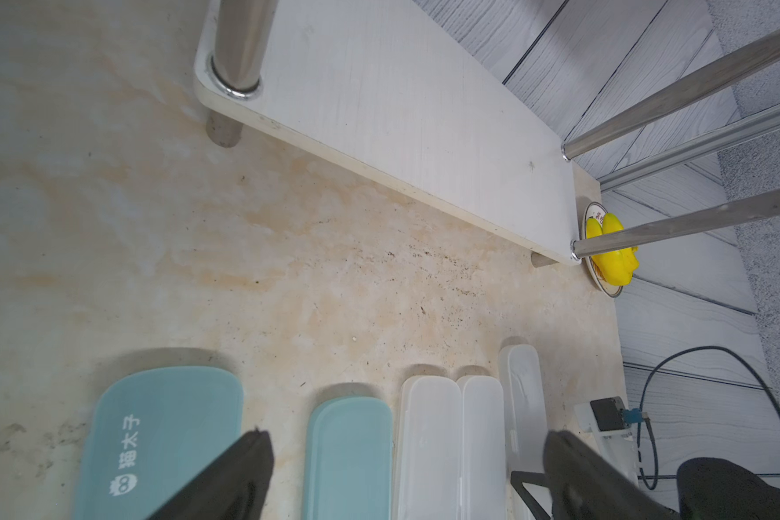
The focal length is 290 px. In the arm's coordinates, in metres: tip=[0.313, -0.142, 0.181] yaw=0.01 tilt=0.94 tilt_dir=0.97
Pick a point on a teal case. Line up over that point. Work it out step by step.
Teal case: at (163, 431)
Going straight down, the gripper lands at: (263, 391)
Offset right in the picture ≈ -0.057 m
Offset up in the picture ≈ -0.016 m
Picture right, in the arm's axes = (cos(yaw), sin(yaw)) = (cos(0.01), sin(0.01)) = (1.000, 0.010)
Picture up, in the arm's axes = (-sin(yaw), cos(yaw)) = (-0.010, 1.000)
Move = offset right × picture right + offset up × picture up = -0.057 × (1.000, 0.010) + (-0.016) × (-0.010, 1.000) = (-0.057, -0.017) m
New position = tip + move = (0.313, -0.142) + (-0.057, -0.017) = (0.256, -0.159) m
Length of the move = √((-0.057)² + (-0.017)²) = 0.059 m
Lined up already (within 0.02 m)? 0.059 ≥ 0.02, so no
